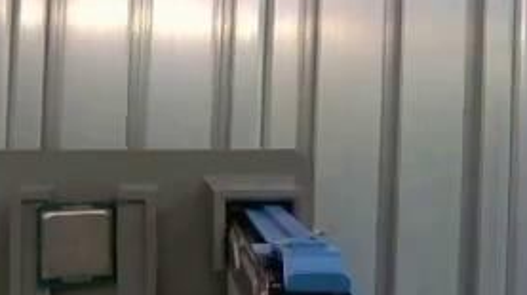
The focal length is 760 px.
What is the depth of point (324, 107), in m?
0.36
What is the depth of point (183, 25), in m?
0.36
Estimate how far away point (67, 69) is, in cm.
35.5
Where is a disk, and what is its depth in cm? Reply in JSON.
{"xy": [301, 286], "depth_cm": 19.2}
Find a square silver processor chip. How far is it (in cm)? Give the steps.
Location: (75, 244)
Endpoints: (77, 206), (77, 282)
Span in pixels = 282 - 206 = 76 px
Real span ≈ 3.4 cm
Depth = focal length · real span / span in pixels = 760 · 3.4 / 76 = 34.0 cm
